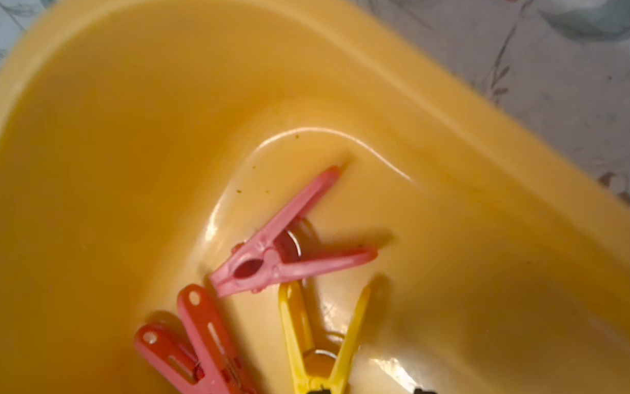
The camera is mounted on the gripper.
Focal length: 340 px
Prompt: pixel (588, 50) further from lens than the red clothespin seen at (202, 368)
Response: no

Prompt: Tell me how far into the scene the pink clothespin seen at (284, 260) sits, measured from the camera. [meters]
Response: Approximately 0.113 m.

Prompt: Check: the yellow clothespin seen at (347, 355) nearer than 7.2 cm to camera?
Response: no

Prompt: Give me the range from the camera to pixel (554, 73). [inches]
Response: Roughly 3.8 in from the viewpoint.

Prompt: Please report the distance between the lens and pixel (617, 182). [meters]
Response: The camera is 0.092 m from pixel (617, 182).

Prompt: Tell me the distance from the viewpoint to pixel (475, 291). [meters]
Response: Estimated at 0.104 m.

